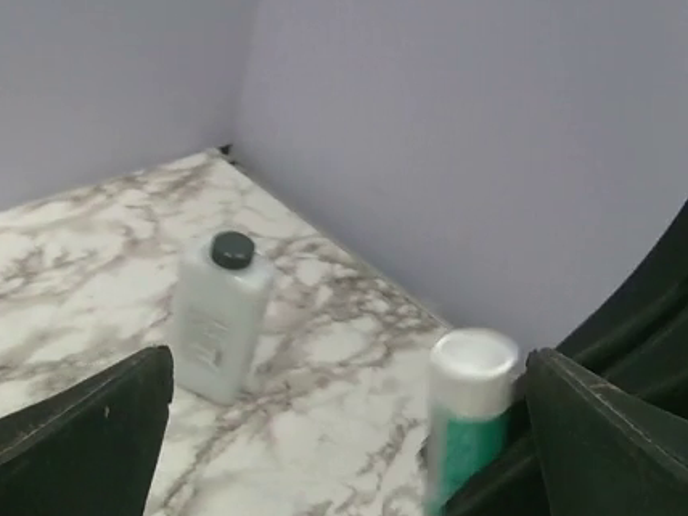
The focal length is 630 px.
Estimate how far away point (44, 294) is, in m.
0.646
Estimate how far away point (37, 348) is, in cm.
59.7
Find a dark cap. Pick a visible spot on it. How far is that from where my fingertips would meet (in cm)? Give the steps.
Where the fingertips would meet: at (347, 363), depth ≈ 14.9 cm
Dark cap: at (232, 251), depth ≈ 51.3 cm
Forward = object depth - fingertip depth = 51.3 - 14.9 = 36.4 cm
Right of the fingertips ≈ -10.9 cm
Down from the fingertips ≈ -4.5 cm
Total distance = sqrt(forward^2 + right^2 + down^2) = sqrt(36.4^2 + (-10.9)^2 + (-4.5)^2) = 38.3 cm
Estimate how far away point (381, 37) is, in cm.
75.8
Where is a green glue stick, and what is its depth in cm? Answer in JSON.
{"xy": [471, 364], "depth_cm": 14.9}
